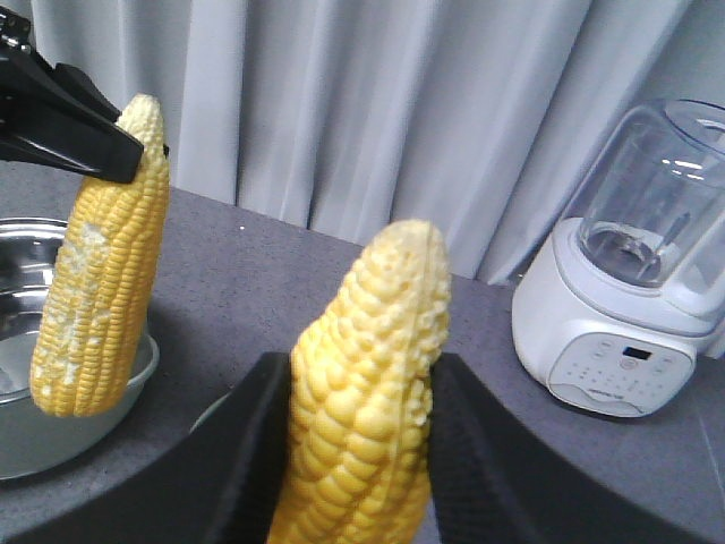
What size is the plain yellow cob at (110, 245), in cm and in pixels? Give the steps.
Real span ~ 17.6 cm
Edges: (67, 414), (150, 96)
Span in the image = sqrt((150 - 67)**2 + (414 - 96)**2) = 329 px
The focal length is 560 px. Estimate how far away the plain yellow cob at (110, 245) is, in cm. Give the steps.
Distance from the camera = focal length * real span / span in the image = 560 * 17.6 / 329 = 30.0 cm
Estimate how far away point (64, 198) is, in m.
0.828
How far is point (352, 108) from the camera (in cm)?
76.5
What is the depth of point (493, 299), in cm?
84.4
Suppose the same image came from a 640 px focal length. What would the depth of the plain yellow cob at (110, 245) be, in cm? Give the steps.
Distance from the camera = focal length * real span / span in the image = 640 * 17.6 / 329 = 34.2 cm
